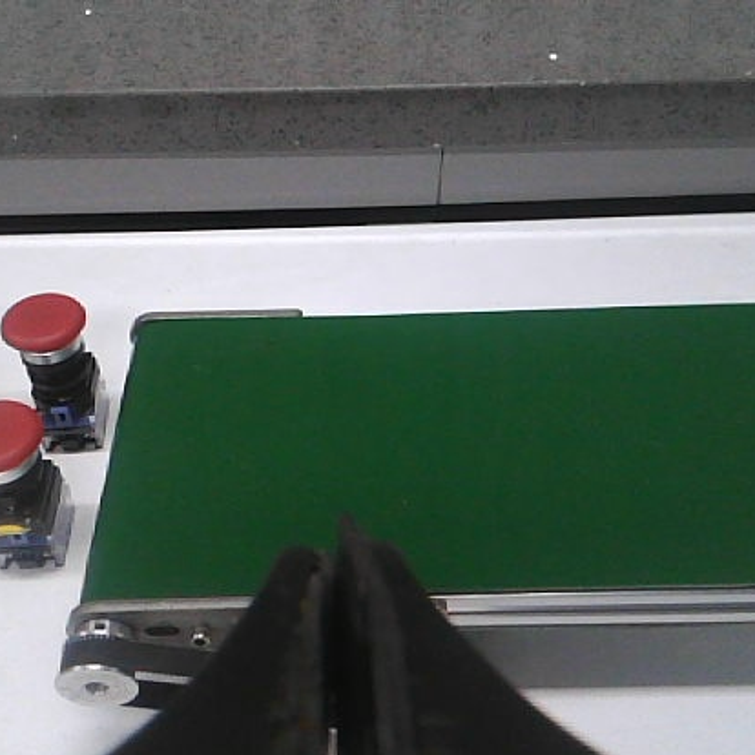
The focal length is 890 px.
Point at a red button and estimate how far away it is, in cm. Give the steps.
Location: (42, 323)
Opposite edges: (2, 334), (85, 313)
Span in the image = √((85 - 2)² + (334 - 313)²) = 86 px
Actual span ≈ 3.8 cm
Depth = focal length × actual span / span in the image = 890 × 3.8 / 86 = 39.3 cm
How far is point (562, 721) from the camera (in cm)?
35.1
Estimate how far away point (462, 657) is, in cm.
8.6
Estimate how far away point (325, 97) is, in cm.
51.6
